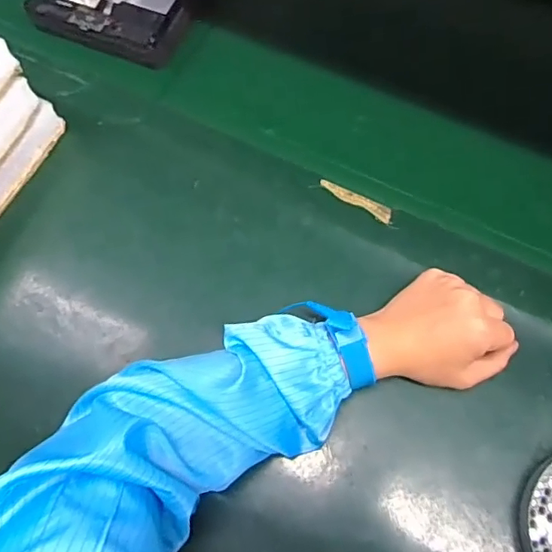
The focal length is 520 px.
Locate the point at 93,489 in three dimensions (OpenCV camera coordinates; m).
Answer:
(-0.100, 0.118, 0.299)

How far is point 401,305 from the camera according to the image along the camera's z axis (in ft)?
1.274

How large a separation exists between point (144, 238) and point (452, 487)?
32.8cm

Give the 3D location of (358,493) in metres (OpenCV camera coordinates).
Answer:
(0.062, 0.163, 0.385)

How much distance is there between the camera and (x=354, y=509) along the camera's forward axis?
1.257 ft

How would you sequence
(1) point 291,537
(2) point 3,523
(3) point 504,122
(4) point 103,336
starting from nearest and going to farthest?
(2) point 3,523 < (1) point 291,537 < (4) point 103,336 < (3) point 504,122

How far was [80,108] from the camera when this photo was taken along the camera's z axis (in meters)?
0.528

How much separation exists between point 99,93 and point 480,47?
0.474 meters

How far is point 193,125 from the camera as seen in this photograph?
0.518 m

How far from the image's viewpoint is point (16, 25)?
1.887 ft

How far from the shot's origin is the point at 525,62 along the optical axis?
2.102ft

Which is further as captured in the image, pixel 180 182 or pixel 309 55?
pixel 309 55

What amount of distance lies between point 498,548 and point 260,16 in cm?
67.9

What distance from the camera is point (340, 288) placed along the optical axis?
17.50 inches

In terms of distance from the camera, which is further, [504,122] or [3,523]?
[504,122]

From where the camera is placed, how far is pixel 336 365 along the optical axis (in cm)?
36.8

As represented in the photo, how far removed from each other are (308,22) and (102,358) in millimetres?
539

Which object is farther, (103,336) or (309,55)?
(309,55)

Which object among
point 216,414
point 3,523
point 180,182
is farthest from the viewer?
point 180,182

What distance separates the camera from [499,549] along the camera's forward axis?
0.356 m

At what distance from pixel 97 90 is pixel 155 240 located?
174 millimetres

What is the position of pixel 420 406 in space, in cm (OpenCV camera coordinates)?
(11.2, 10.0, 39.4)

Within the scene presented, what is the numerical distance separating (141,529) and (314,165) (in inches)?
12.89
